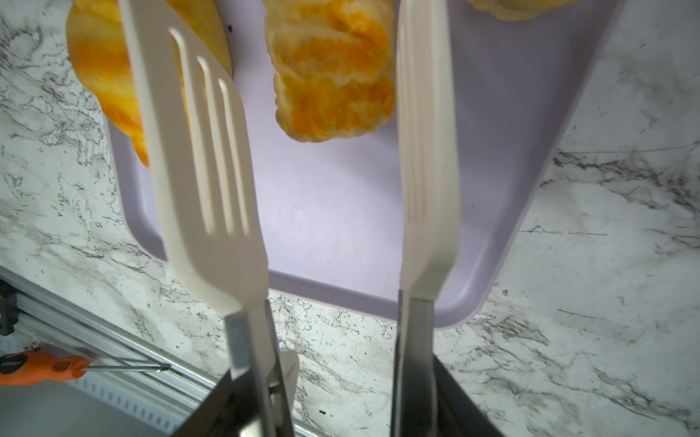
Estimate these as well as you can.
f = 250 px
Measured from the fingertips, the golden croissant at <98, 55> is 15.8 cm away.
